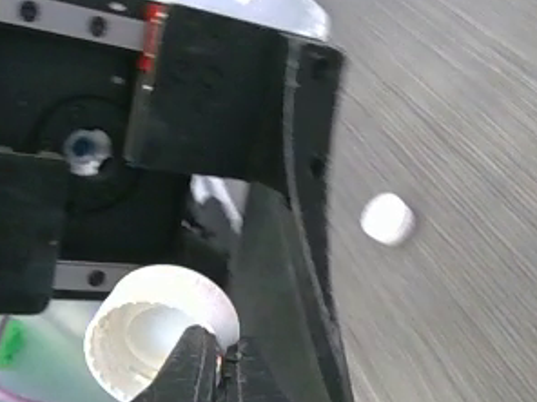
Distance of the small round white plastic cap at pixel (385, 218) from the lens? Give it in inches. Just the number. 18.2
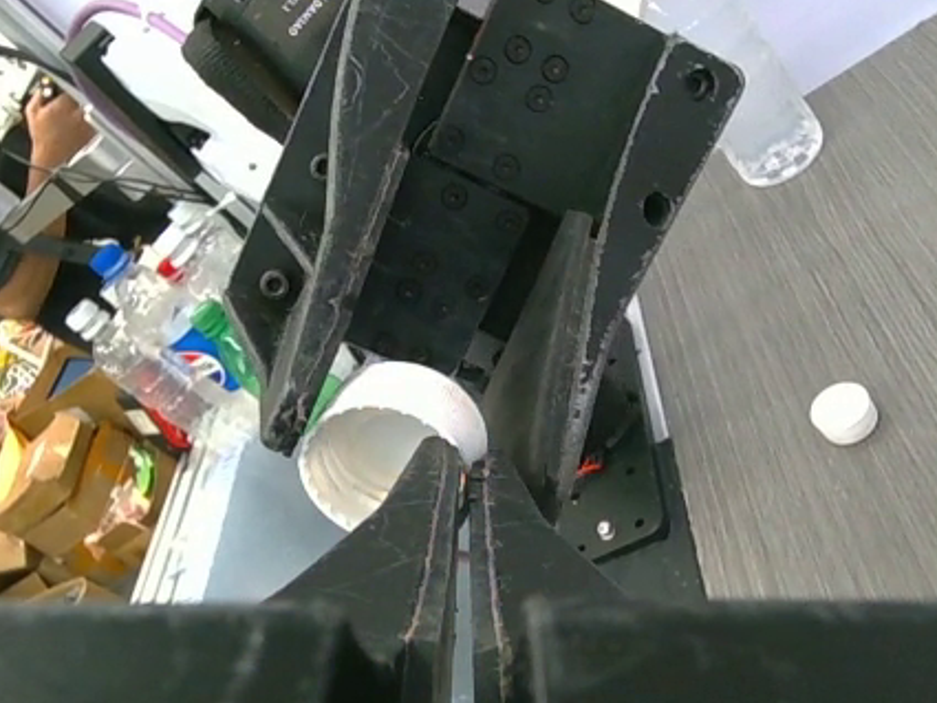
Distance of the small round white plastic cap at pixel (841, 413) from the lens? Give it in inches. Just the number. 17.5
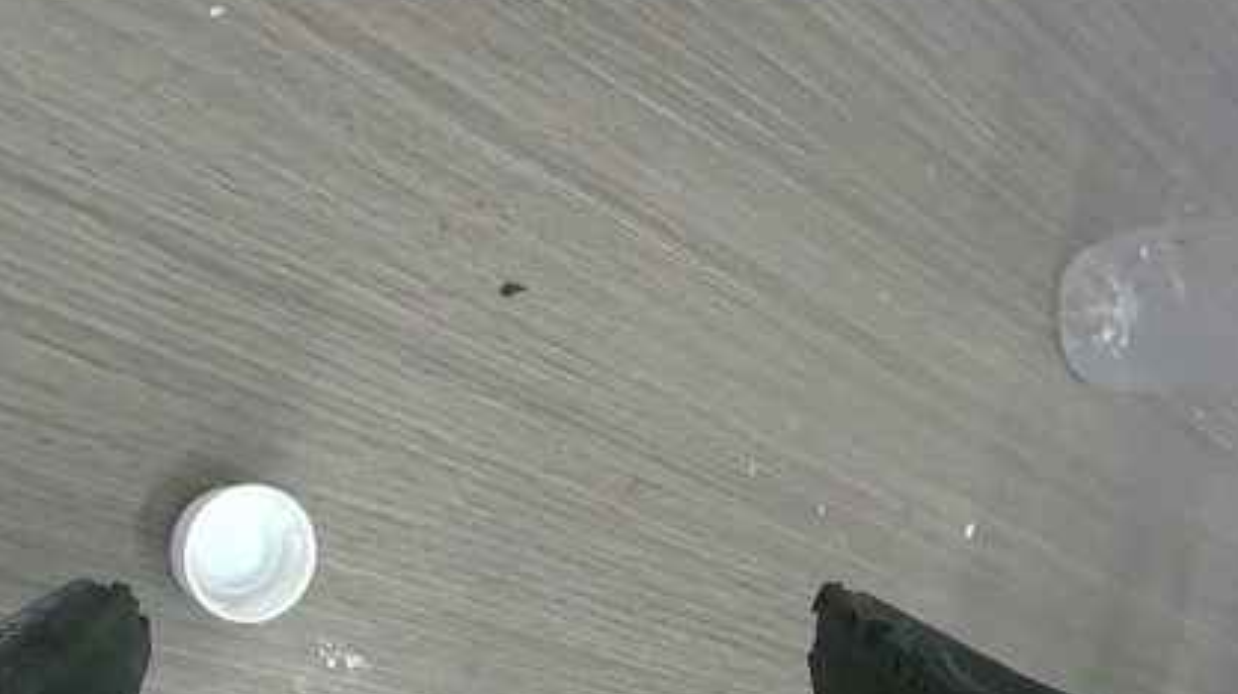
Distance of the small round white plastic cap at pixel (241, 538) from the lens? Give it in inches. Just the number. 10.2
